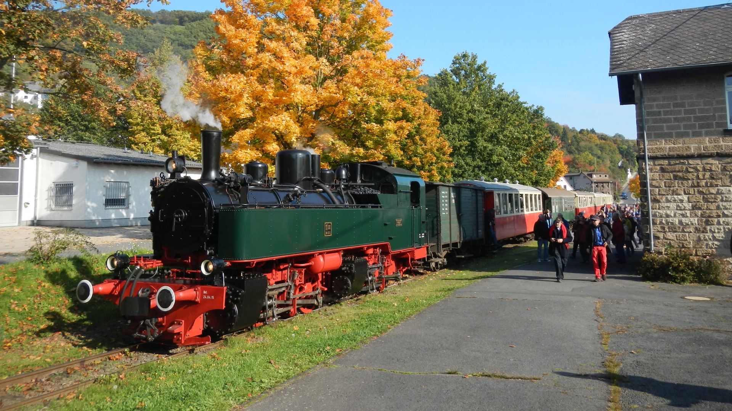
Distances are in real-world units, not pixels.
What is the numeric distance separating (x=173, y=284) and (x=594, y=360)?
18.6ft

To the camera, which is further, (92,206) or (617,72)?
(92,206)

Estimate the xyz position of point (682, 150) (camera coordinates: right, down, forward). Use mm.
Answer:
(7817, -1351, 12234)

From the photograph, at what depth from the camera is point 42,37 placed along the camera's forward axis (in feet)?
28.0

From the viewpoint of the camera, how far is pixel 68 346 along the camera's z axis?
767cm

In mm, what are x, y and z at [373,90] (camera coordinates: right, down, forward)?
(226, -3501, 15094)

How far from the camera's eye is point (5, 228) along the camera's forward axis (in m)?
19.6

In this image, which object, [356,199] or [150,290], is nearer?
[150,290]

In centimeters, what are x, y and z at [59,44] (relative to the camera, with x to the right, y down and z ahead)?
(-591, -311, 955)

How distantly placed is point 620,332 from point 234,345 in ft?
18.3

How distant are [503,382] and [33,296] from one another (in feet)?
27.7

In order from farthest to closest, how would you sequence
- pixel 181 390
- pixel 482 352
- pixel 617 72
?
pixel 617 72 → pixel 482 352 → pixel 181 390

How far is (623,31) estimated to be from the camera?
13.7m

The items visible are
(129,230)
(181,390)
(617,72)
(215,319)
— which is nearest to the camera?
(181,390)

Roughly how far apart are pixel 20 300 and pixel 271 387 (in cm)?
625

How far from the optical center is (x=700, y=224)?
39.4 feet

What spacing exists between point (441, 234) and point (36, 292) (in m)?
10.0

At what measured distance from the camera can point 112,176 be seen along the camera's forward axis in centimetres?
2145

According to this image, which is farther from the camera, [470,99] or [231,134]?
[470,99]

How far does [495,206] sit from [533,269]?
230 inches

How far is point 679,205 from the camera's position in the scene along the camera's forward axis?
12195mm

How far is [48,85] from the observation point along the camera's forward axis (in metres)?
9.18

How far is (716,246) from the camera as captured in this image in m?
11.9
